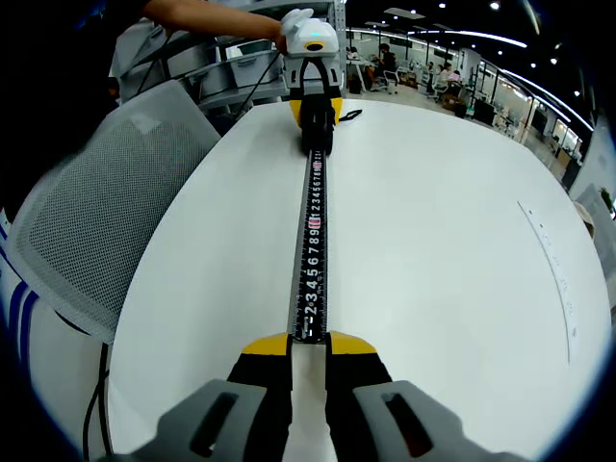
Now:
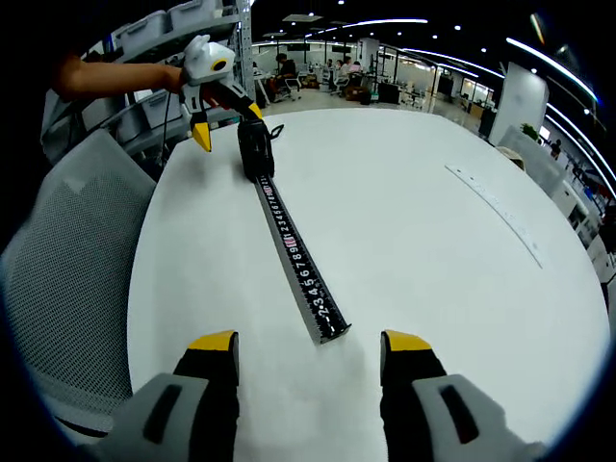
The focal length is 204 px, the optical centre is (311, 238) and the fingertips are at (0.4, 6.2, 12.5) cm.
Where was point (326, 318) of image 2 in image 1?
[310, 318]
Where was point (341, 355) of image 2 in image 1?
[309, 362]
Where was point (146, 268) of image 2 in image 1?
[178, 216]
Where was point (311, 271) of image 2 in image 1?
[320, 261]
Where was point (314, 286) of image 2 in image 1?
[315, 278]
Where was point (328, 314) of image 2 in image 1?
[314, 315]
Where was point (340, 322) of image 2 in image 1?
[321, 330]
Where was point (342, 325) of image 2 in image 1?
[321, 333]
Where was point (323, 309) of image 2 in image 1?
[312, 308]
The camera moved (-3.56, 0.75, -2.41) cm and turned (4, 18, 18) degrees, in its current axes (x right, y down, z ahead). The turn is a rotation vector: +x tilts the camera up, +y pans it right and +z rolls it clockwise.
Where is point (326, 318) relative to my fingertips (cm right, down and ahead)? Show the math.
Same point in image 1: (310, 318)
Lens distortion: small
With the camera's turn undone = (310, 318) rotated by (-4, -18, -18) degrees = (273, 344)
Shift in x = 273 - 326 = -53 px
Pixels from centre = 273 - 311 = -38 px
Depth = (focal length * move right - pixels from centre * move ahead) / shift = (204 * (-3.56) - (-38) * (-2.41)) / (-53) = (-726.24 - 91.58) / (-53) = -817.82 / (-53) = 15.4 cm
Right of the camera ≈ 1.2 cm
Down from the camera ≈ 6.4 cm
From the fingertips = (right, down, depth) - fingertips = (1.2, 6.4, 15.4) - (0.4, 6.2, 12.5) = (0.8, 0.2, 2.9) cm
Would the fingertips close on that exact spot? no
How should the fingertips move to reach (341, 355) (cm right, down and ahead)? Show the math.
Same point in image 1: (309, 362)
Lens distortion: significant, but it mostly cancels in the depth
With the camera's turn undone = (309, 362) rotated by (-4, -18, -18) degrees = (287, 390)
Shift in x = 287 - 341 = -54 px
Pixels from centre = 287 - 311 = -24 px
Depth = (focal length * move right - pixels from centre * move ahead) / shift = (204 * (-3.56) - (-24) * (-2.41)) / (-54) = (-726.24 - 57.84) / (-54) = -784.08 / (-54) = 14.5 cm
Right of the camera ≈ 2.4 cm
Down from the camera ≈ 9.6 cm
From the fingertips = (right, down, depth) - fingertips = (2.4, 9.6, 14.5) - (0.4, 6.2, 12.5) = (2.0, 3.4, 2.0) cm
Would the fingertips close on that exact spot? no
